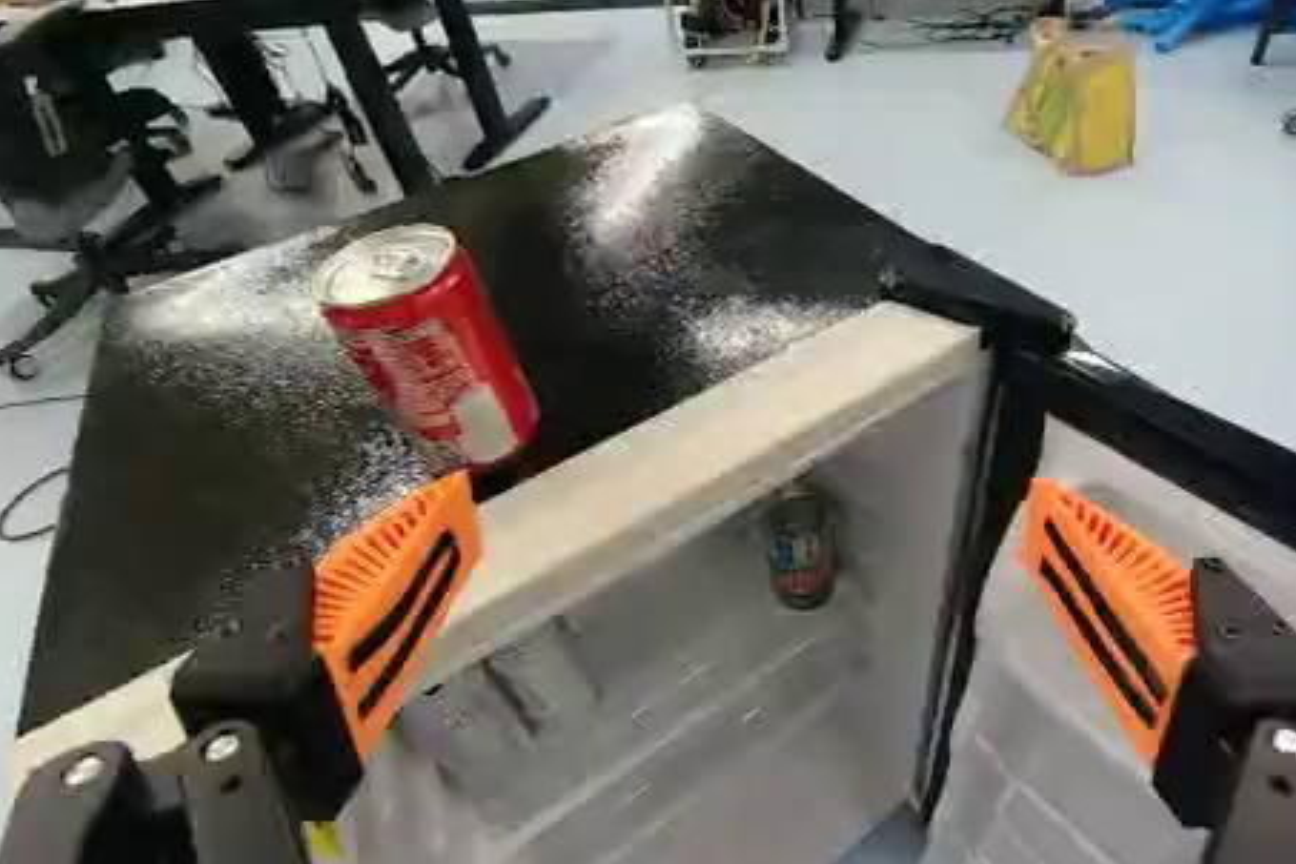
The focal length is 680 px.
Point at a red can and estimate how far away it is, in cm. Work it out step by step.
Pixel: (430, 347)
Edges: (369, 233), (487, 468)
Size in pixels = sqrt((487 - 369)^2 + (468 - 233)^2) = 263 px
True size: about 11.2 cm
Depth = focal length * true size / size in pixels = 680 * 11.2 / 263 = 29.0 cm
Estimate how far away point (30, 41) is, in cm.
139.5
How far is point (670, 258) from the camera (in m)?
0.44
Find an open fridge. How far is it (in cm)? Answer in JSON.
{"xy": [753, 399], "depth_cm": 33.4}
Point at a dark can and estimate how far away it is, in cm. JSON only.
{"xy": [802, 547], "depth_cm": 60.3}
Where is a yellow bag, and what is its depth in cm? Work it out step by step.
Pixel: (1074, 101)
Edges: (1020, 85), (1133, 116)
Size in pixels = sqrt((1133 - 1020)^2 + (116 - 85)^2) = 117 px
True size: about 35.4 cm
Depth = focal length * true size / size in pixels = 680 * 35.4 / 117 = 205.7 cm
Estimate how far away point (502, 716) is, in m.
0.53
